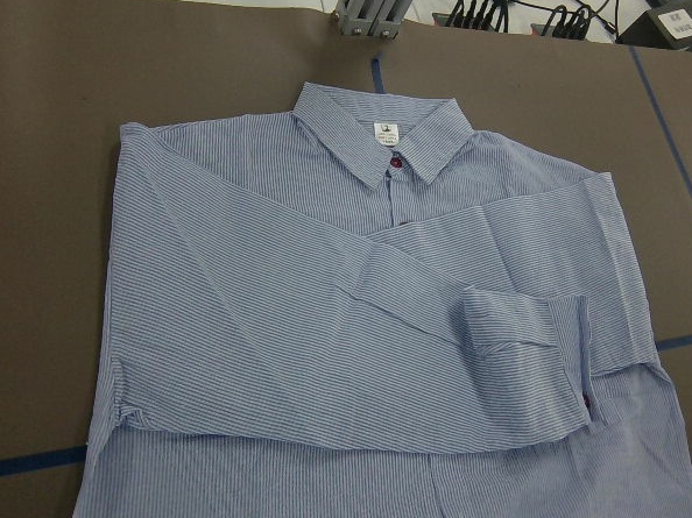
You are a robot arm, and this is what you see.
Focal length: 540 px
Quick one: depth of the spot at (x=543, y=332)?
Estimated at 49.7cm.

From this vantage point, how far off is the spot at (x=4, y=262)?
39.1cm, roughly.

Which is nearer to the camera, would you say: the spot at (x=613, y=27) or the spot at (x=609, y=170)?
Looks like the spot at (x=609, y=170).

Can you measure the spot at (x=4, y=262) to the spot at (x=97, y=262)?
Close to 6.1cm.

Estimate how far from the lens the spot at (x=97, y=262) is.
41.2cm, roughly.

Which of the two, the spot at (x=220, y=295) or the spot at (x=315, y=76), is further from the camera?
It would be the spot at (x=315, y=76).

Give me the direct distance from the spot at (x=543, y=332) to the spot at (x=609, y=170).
The distance is about 25.4cm.

